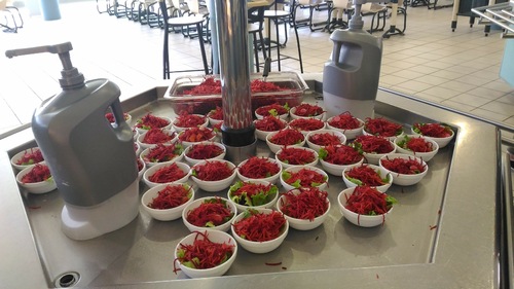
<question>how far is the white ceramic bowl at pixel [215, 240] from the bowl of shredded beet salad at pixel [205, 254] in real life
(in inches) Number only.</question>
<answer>2.1</answer>
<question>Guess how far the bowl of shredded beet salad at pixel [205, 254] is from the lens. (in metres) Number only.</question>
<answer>0.925</answer>
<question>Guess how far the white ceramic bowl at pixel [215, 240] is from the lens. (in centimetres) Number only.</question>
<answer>97.5</answer>
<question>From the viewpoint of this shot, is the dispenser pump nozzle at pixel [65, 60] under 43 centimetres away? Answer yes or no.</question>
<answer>no</answer>
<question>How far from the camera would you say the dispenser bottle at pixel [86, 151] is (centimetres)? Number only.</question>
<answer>95.7</answer>
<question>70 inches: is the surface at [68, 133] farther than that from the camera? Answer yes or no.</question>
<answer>no</answer>
